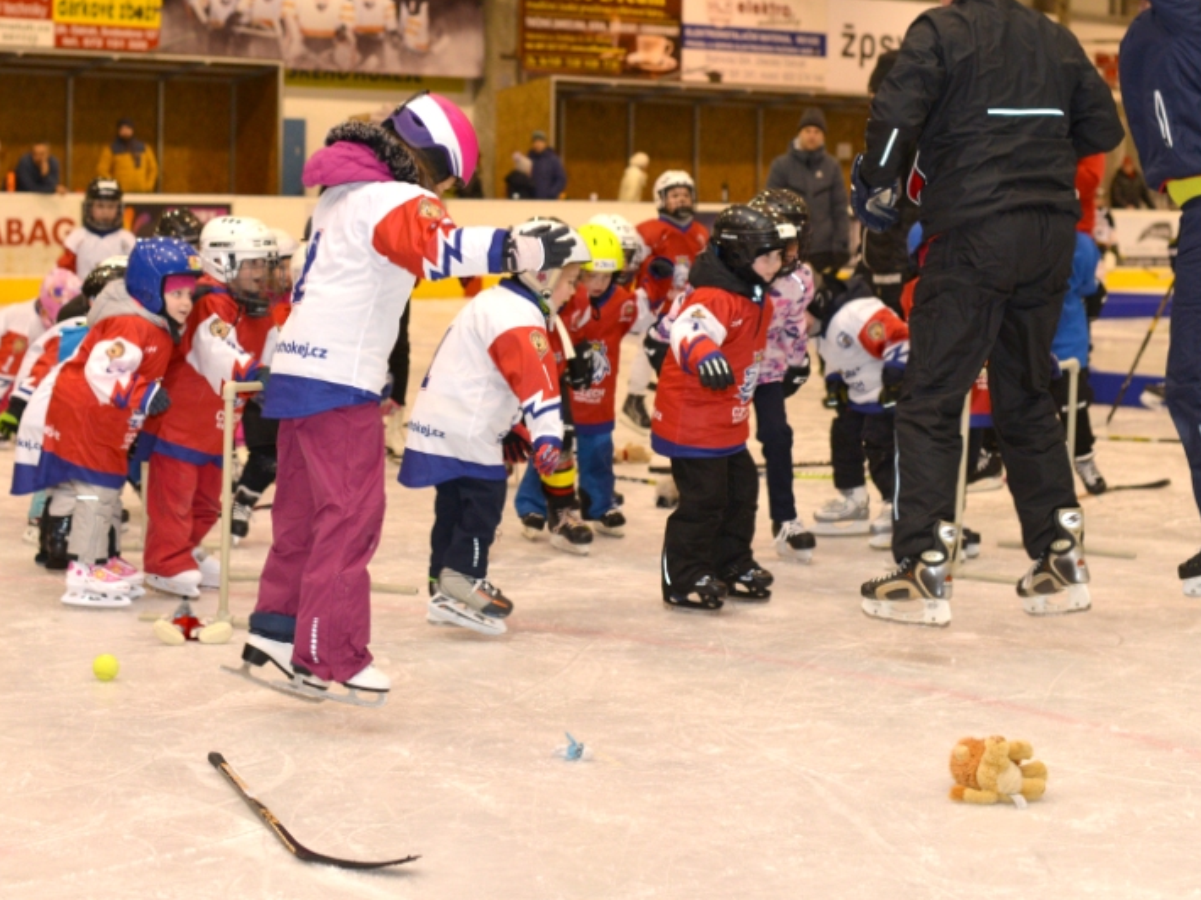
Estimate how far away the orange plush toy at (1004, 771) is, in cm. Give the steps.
Endpoints: (949, 769), (1047, 769)
Real span: about 18.5 cm
Apparent span = 1047 - 949 = 98 px
Focal length: about 1880 px
Distance = focal length * real span / apparent span = 1880 * 18.5 / 98 = 354.9 cm
